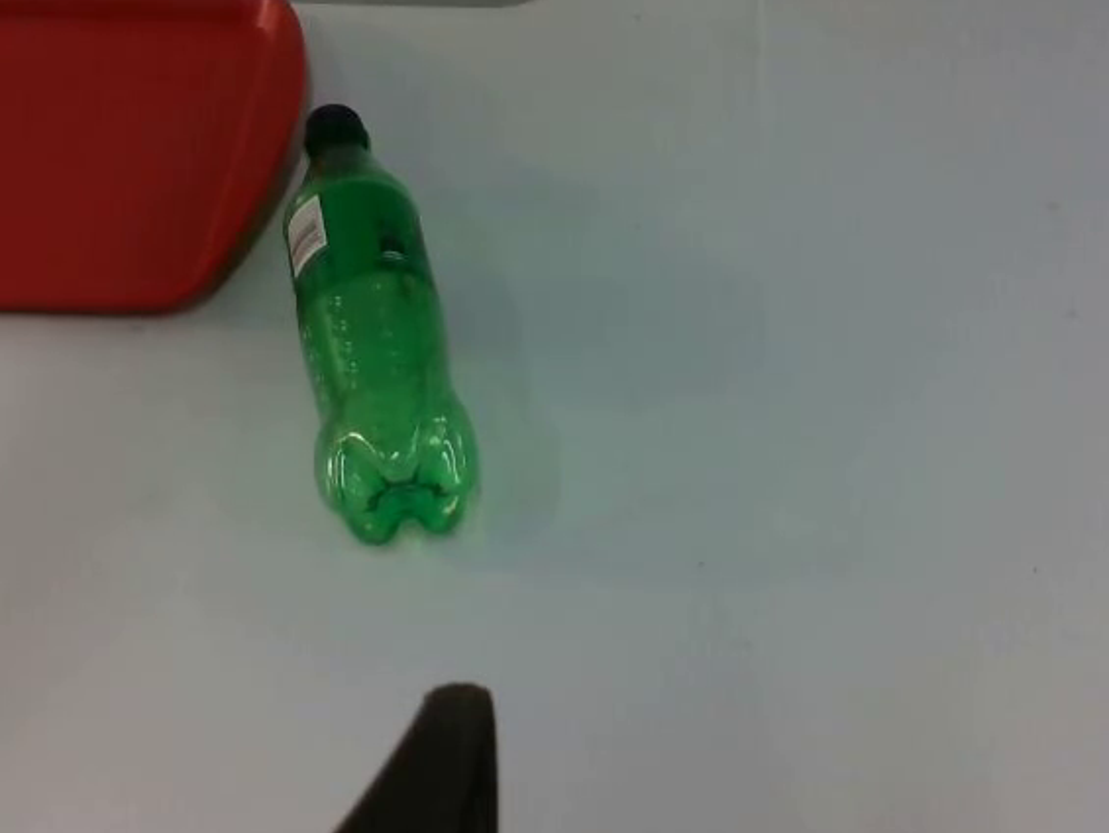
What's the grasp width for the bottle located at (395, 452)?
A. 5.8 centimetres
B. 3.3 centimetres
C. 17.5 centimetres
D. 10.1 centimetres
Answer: A. 5.8 centimetres
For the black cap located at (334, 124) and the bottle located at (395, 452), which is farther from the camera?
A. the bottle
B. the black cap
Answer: B. the black cap
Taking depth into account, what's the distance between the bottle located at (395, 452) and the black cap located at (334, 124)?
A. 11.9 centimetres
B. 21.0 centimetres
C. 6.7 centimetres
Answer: B. 21.0 centimetres
